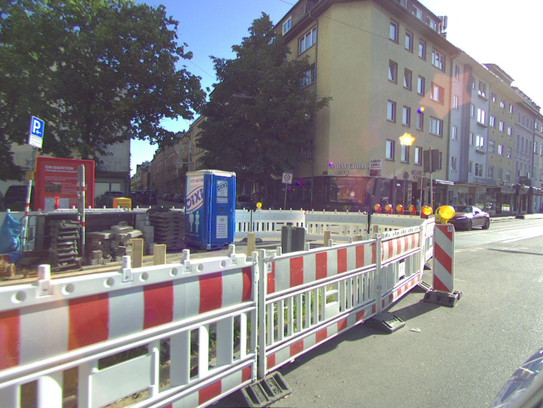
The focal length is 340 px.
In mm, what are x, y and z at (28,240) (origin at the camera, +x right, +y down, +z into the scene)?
(-6003, 865, 8125)

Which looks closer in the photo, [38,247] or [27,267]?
[27,267]

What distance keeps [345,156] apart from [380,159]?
88.4 inches

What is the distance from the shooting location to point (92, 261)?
7.35 m

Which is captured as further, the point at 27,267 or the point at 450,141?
the point at 450,141

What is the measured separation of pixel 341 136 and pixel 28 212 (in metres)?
18.8

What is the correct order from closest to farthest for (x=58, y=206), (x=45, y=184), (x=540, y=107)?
(x=58, y=206) → (x=45, y=184) → (x=540, y=107)

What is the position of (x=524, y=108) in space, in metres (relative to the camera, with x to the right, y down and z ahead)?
(33.63, -12.23, 46.04)

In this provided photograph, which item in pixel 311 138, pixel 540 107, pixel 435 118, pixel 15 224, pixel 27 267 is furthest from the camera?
pixel 540 107

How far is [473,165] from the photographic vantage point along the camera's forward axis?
35.1 meters

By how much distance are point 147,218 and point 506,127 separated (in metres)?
46.5

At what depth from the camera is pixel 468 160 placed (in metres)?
33.0

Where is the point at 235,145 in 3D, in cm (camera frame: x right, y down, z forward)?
(-233, -356, 2133)

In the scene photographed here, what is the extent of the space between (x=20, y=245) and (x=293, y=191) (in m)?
27.2

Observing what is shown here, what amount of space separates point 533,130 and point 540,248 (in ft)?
162

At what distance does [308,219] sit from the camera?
39.7 feet

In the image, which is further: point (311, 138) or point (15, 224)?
point (311, 138)

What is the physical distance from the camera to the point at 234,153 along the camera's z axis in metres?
21.9

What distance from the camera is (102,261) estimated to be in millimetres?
7478

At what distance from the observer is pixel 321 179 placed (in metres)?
23.6

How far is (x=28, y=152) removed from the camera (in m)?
34.7

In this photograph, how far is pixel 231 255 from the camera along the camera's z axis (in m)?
9.01

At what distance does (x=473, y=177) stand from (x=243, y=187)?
78.7 ft
